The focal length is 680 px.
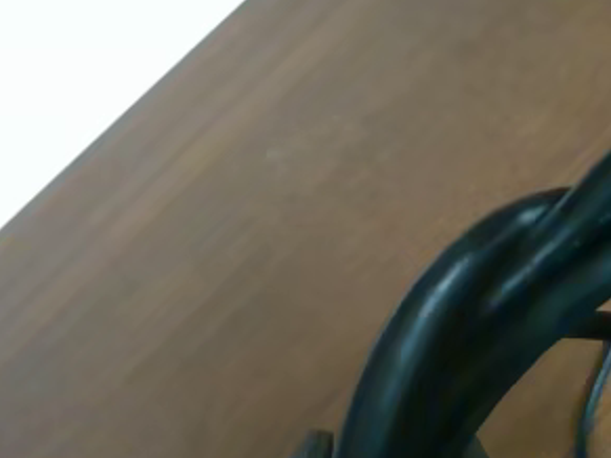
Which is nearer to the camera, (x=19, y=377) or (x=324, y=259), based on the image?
(x=324, y=259)

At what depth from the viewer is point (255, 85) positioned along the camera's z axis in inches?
21.87

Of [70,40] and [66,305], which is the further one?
[70,40]

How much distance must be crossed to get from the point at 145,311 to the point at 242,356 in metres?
0.10

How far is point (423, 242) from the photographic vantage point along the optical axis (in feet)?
1.25

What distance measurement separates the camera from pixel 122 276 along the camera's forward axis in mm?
503

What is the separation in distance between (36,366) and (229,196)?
0.17 meters

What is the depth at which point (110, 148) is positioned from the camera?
0.61m

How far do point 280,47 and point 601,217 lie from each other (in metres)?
0.52

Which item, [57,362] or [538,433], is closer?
[538,433]

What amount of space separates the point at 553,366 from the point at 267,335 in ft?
0.55

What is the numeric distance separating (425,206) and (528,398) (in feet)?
0.44

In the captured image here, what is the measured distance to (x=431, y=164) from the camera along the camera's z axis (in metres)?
0.41

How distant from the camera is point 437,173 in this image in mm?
405

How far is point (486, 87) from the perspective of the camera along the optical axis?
0.42 meters

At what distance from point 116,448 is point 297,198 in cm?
18.5

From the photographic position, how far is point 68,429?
0.44 meters

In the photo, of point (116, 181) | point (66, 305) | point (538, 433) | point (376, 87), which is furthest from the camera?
point (116, 181)

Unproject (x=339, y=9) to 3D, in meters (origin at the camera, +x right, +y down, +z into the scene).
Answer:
(0.029, -0.180, 0.559)

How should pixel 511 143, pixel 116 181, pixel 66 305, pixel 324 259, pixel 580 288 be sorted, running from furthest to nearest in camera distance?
pixel 116 181 → pixel 66 305 → pixel 324 259 → pixel 511 143 → pixel 580 288

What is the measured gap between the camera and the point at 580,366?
11.63 inches

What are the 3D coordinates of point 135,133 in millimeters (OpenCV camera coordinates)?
(-141, -81, 605)

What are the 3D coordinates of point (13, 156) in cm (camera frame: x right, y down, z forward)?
(-23.8, -6.0, 60.2)
